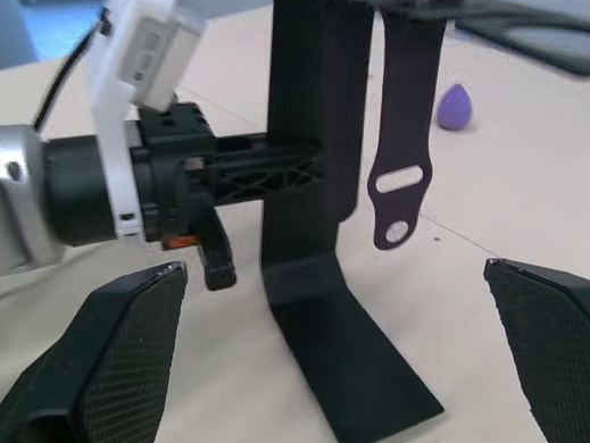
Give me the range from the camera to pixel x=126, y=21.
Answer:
approx. 0.142 meters
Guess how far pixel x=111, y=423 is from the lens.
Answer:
approx. 0.063 meters
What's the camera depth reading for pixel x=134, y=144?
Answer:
approx. 0.176 meters
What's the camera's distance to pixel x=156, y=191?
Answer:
approx. 0.179 meters
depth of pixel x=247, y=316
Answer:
approx. 0.259 meters
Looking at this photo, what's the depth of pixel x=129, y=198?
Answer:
approx. 0.174 meters
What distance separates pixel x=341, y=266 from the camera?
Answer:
approx. 0.293 meters
